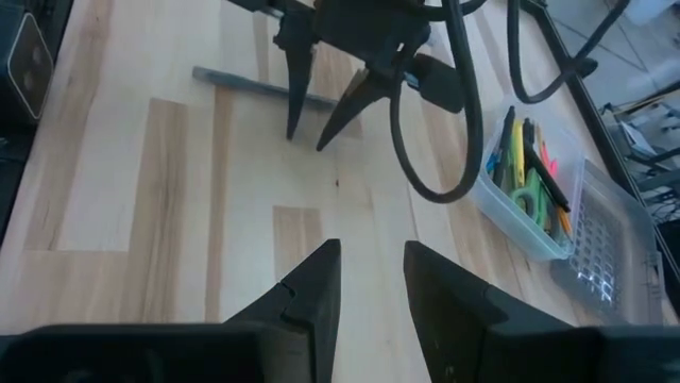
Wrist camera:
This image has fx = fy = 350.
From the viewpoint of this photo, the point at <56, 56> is 22.2 cm away.
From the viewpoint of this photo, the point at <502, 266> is 34.6 cm away.
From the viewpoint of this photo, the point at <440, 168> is 36.2 cm away.
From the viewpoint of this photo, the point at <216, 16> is 30.1 cm away.
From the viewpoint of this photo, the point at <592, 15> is 388.7 cm away.
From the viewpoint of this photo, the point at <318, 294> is 6.9 cm away.
